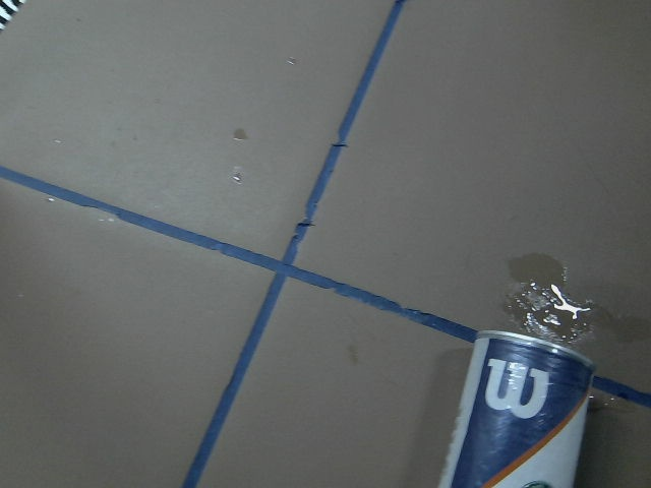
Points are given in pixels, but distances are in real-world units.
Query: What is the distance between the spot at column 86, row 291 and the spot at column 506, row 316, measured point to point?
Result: Approx. 34.5 cm
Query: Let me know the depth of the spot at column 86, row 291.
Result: Approx. 40.1 cm
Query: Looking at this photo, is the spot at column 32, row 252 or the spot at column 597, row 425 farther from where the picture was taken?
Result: The spot at column 32, row 252
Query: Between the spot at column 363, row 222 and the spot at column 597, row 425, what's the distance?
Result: Approx. 23.1 cm
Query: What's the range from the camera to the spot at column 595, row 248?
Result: Approx. 38.2 cm
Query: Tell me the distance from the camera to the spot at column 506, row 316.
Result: Approx. 36.9 cm
